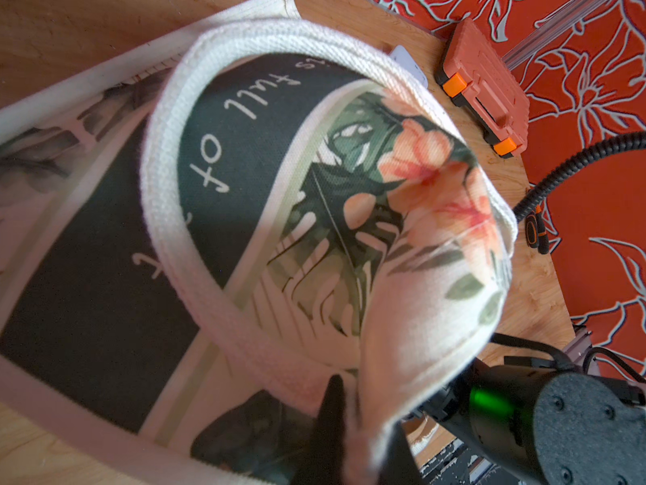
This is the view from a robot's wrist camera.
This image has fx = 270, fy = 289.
[request] From the viewpoint of this shot, is the spot at (519, 91) under 130 centimetres away?
[1] Yes [2] No
[reply] 1
[request] From the viewpoint of this shot, is the spot at (149, 162) under 30 centimetres away?
[1] Yes [2] No
[reply] 1
[request] From the viewpoint of this shot, is the spot at (346, 105) under 6.5 centimetres away?
[1] Yes [2] No
[reply] 2
[request] From the viewpoint of this shot, is the spot at (280, 152) under 6 centimetres away?
[1] Yes [2] No
[reply] 2
[request] From the viewpoint of this shot, is the spot at (380, 70) under 7 centimetres away?
[1] No [2] Yes
[reply] 1
[request] From the viewpoint of this shot, is the spot at (320, 36) under 6.8 centimetres away?
[1] No [2] Yes
[reply] 1
[request] Straight-line distance, the spot at (320, 36) to the spot at (380, 70)?
[1] 4 centimetres [2] 6 centimetres [3] 11 centimetres [4] 2 centimetres
[reply] 1
